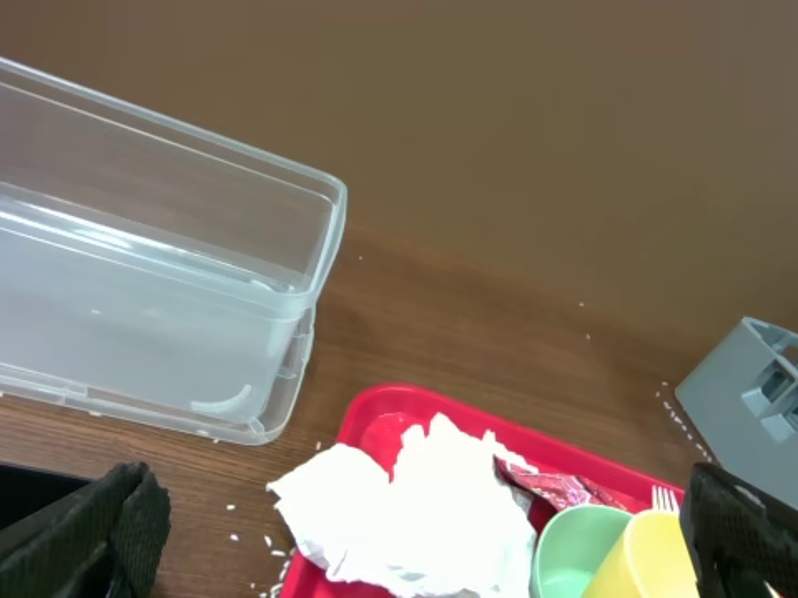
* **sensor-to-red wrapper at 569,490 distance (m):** 0.337
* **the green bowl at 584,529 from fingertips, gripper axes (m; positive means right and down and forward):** (+0.089, +0.172, +0.141)
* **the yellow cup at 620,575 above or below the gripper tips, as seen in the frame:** below
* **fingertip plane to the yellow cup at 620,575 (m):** 0.089
